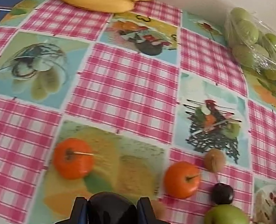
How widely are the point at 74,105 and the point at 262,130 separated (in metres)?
0.276

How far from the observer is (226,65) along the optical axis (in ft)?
1.174

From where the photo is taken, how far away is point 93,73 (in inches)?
10.58

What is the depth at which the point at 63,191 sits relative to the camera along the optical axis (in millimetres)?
184

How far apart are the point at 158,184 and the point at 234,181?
0.103 metres

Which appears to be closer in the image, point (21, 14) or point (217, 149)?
point (217, 149)

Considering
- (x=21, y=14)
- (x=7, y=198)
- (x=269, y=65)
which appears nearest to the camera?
(x=7, y=198)

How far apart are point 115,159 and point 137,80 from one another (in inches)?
4.35

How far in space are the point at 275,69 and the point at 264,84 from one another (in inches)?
1.56

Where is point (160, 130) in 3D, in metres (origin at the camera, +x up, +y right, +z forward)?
(-0.021, 0.025, 0.249)

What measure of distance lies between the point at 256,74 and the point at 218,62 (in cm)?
10.1

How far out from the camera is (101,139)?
0.730ft

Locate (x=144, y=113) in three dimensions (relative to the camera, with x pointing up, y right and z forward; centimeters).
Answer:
(-0.2, 0.8, 25.5)

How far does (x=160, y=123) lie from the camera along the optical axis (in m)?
0.254

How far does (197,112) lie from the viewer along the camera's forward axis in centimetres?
27.9

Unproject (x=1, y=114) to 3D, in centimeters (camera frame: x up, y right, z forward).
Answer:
(0.2, -14.9, 20.6)

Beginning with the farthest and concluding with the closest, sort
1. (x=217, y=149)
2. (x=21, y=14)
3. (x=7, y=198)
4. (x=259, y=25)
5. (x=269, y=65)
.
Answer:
(x=259, y=25) → (x=269, y=65) → (x=21, y=14) → (x=217, y=149) → (x=7, y=198)

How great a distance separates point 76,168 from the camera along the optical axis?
17.4cm

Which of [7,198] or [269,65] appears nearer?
[7,198]

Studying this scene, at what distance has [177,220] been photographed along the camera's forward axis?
198 millimetres

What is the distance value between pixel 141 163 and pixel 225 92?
0.184 m

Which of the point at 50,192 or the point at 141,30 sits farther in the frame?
the point at 141,30

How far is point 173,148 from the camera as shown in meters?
0.241
